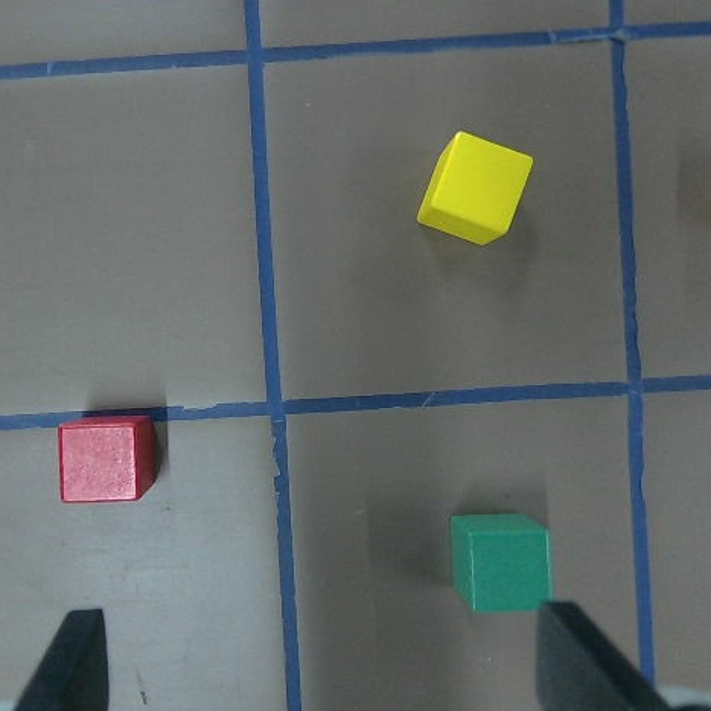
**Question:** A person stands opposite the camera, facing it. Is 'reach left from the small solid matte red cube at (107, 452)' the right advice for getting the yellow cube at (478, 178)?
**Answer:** Yes.

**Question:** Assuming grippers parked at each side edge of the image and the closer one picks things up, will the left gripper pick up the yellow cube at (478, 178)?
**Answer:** No.

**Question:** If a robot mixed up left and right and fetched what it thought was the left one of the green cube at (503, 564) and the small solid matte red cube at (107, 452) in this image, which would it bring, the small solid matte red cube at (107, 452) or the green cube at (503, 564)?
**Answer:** The green cube.

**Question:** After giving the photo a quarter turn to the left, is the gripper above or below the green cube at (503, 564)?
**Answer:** Below.

